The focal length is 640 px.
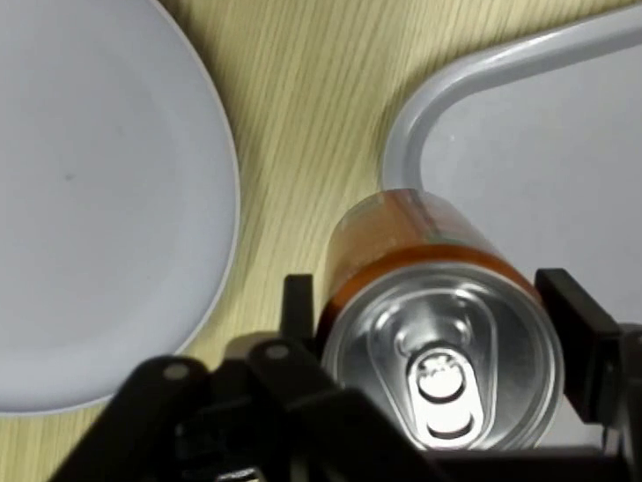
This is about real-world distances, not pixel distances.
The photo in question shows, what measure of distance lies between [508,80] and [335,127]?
85 mm

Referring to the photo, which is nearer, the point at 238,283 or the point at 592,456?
the point at 592,456

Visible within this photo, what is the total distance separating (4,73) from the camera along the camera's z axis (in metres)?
0.308

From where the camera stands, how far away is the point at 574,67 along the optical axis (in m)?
0.308

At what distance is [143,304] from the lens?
13.84 inches

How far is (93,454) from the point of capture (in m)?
0.093

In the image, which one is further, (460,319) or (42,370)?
(42,370)

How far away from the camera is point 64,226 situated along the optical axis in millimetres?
336

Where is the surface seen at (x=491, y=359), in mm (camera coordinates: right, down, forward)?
(39, 27, 147)

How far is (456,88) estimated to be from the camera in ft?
0.989

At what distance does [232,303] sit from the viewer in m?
0.356

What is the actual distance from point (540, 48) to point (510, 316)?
0.618 feet

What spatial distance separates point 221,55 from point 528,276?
0.642 ft

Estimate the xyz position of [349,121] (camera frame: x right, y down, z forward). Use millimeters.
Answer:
(14, -60, 321)

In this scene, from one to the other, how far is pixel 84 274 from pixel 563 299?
26.9 centimetres

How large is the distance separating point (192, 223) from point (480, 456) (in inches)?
10.13

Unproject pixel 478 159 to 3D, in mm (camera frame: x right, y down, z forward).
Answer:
(79, -41, 324)

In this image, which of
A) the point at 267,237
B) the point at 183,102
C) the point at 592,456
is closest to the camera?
the point at 592,456

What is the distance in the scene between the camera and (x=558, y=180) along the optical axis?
0.327 meters

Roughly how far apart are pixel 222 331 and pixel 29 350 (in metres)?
0.110

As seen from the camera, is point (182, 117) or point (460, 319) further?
point (182, 117)

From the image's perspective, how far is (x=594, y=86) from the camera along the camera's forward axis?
0.311m

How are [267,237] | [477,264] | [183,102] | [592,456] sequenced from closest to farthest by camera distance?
[592,456] < [477,264] < [183,102] < [267,237]
